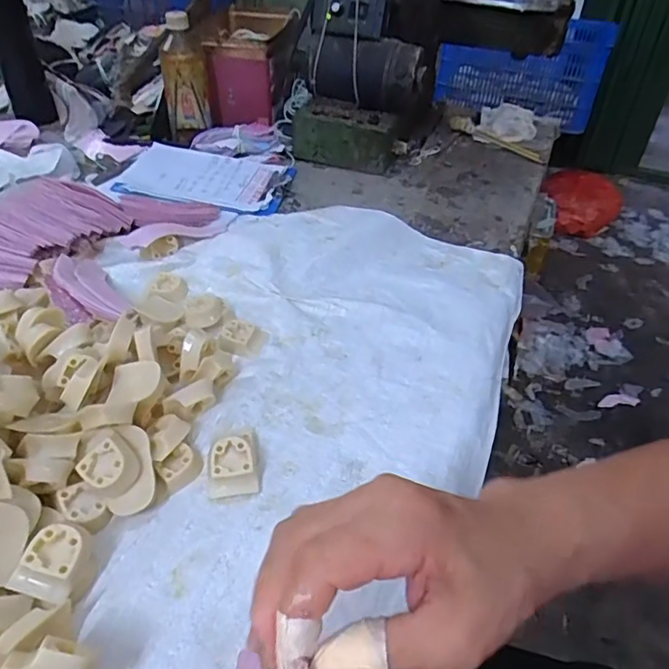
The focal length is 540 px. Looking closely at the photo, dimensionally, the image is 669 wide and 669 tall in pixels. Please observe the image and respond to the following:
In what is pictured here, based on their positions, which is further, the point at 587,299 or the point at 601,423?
the point at 587,299

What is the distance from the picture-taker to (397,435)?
0.46 meters

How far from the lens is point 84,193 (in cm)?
60.8

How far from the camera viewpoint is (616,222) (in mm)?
2049

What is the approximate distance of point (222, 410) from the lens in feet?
1.54

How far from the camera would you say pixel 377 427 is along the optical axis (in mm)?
462

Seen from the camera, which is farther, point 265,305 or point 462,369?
point 265,305

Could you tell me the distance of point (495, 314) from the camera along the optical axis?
1.892 feet

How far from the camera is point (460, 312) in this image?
22.30 inches

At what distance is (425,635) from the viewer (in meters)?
0.20

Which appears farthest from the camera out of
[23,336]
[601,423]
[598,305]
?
[598,305]

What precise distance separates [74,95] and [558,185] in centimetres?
159.5

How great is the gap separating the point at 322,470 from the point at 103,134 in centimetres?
67.1

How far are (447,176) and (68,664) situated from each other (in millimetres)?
739

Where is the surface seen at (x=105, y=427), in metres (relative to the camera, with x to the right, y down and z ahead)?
(-0.166, 0.067, 0.394)

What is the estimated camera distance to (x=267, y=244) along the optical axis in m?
0.61

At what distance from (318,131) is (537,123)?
413 mm

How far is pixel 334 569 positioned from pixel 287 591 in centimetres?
2.1

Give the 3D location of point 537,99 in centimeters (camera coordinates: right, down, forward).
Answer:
(72.3, -84.0, 193.7)

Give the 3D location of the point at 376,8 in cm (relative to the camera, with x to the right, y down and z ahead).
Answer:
(5.5, -43.3, 72.0)

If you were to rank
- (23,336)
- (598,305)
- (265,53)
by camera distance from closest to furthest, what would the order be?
(23,336), (265,53), (598,305)

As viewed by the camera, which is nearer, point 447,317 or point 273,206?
point 447,317

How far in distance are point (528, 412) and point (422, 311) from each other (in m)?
0.92
